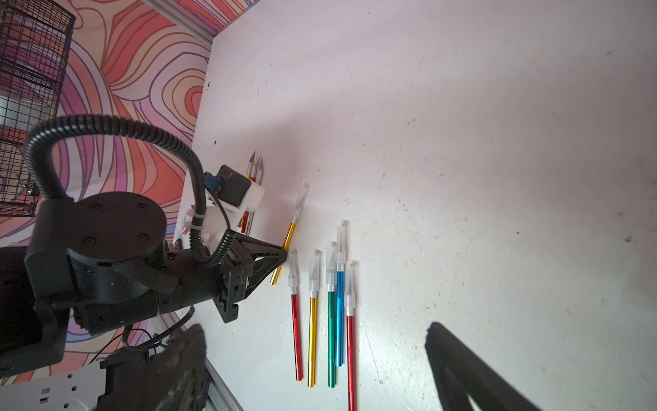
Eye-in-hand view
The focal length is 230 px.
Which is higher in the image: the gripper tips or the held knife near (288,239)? the held knife near (288,239)
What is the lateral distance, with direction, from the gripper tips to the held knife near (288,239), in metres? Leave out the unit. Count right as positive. -0.044
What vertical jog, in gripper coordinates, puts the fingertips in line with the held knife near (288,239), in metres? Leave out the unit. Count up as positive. -0.103
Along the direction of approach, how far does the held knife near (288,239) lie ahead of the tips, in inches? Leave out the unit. 8.5
